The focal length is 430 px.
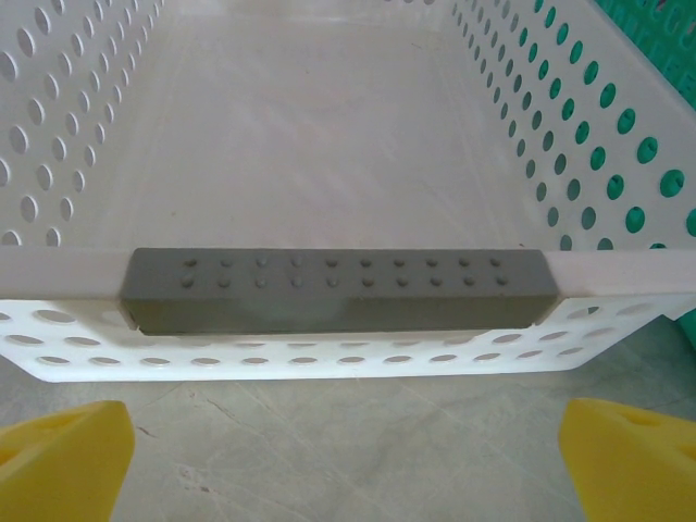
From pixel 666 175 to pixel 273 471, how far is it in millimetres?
149

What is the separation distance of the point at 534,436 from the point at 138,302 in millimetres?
136

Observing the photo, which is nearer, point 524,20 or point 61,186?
point 61,186

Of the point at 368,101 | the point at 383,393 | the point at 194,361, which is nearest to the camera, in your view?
the point at 194,361

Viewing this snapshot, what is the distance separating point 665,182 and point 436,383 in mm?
97

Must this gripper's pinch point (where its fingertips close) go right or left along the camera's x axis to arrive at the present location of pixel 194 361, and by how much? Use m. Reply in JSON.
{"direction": "left", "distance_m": 0.044}

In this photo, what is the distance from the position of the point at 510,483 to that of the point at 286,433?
7.4 cm

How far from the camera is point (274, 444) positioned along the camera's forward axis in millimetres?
138

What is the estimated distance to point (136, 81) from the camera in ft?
0.73

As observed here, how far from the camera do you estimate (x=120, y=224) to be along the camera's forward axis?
18.1 centimetres

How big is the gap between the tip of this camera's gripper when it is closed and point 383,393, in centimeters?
6.1

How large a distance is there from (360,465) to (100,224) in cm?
14.0

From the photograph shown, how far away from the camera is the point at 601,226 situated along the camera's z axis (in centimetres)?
15.0

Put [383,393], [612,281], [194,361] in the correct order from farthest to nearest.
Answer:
1. [383,393]
2. [194,361]
3. [612,281]

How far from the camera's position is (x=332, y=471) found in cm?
13.5

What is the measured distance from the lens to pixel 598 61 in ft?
0.50

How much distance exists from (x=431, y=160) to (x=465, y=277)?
0.16m

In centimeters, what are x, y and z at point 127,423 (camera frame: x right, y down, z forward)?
(-4.7, 3.6, 9.4)

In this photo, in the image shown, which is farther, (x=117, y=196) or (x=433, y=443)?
(x=117, y=196)

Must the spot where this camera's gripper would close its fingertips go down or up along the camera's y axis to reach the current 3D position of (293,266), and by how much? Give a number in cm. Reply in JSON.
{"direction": "up", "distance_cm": 3.4}

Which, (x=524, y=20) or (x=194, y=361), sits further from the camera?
(x=524, y=20)

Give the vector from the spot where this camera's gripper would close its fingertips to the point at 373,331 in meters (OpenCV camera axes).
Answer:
(0.006, -0.021, -0.004)

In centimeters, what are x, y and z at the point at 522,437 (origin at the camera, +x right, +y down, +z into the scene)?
(6.2, 6.0, 14.6)

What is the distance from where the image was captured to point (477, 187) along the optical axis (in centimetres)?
21.5

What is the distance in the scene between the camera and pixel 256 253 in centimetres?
7.7

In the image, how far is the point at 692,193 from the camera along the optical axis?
4.57 inches

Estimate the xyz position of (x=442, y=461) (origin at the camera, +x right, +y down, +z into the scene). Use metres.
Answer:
(0.033, 0.065, 0.139)
